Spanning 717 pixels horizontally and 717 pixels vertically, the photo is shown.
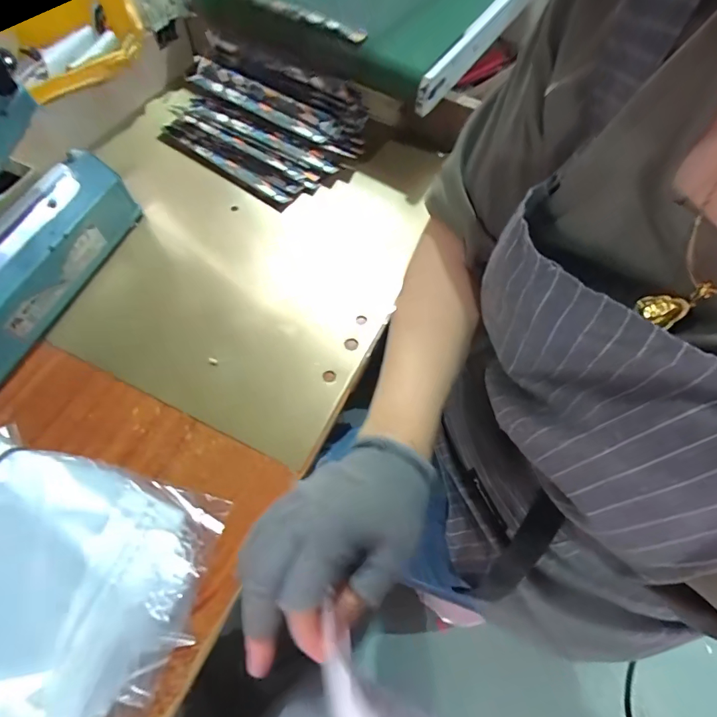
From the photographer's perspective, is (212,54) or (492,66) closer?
(212,54)

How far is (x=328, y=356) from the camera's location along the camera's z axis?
79.6 cm

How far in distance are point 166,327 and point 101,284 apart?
11.5 cm

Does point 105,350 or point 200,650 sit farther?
point 105,350

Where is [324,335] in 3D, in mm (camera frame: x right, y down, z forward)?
(-62, -42, 779)

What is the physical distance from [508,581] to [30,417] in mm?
476

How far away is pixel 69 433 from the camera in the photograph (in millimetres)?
420

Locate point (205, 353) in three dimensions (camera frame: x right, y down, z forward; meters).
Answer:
(-0.254, -0.008, 0.701)

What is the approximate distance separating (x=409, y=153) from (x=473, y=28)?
6.71 inches

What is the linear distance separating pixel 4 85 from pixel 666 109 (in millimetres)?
512

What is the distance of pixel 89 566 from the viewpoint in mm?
347

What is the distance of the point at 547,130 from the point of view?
230 millimetres

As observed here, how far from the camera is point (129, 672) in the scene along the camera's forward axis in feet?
1.077

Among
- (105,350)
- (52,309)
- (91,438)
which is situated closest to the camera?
(91,438)

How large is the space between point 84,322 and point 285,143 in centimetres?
37.0

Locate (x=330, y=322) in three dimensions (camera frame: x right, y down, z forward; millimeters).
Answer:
(-52, -65, 771)

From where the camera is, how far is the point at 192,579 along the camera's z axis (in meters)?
0.366

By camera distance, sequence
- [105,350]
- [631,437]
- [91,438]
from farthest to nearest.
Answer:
[105,350]
[91,438]
[631,437]

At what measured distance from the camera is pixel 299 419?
798mm

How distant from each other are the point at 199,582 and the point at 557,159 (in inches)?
16.33

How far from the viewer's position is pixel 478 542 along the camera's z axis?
0.388 metres

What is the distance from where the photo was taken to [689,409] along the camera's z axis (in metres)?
0.174

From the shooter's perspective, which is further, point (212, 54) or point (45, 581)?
point (212, 54)
